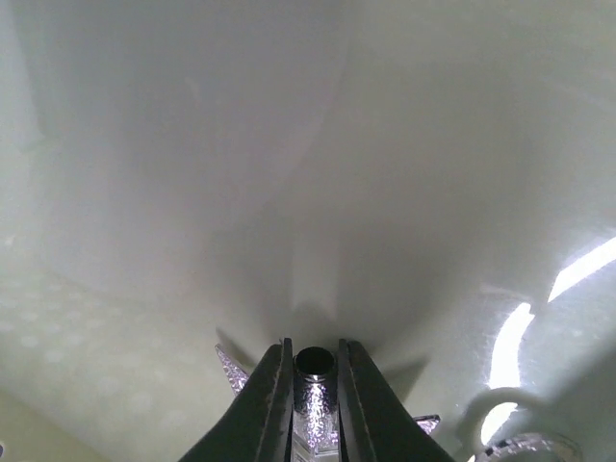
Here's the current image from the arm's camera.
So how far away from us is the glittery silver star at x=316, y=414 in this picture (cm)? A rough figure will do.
Roughly 10 centimetres

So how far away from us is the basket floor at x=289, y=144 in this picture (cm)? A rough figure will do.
Roughly 8 centimetres

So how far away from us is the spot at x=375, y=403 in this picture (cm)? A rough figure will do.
Roughly 6 centimetres

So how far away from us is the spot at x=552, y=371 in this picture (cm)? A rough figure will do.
Roughly 8 centimetres

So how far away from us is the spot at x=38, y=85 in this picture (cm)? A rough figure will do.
Roughly 10 centimetres

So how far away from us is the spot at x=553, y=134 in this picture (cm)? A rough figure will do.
Roughly 7 centimetres

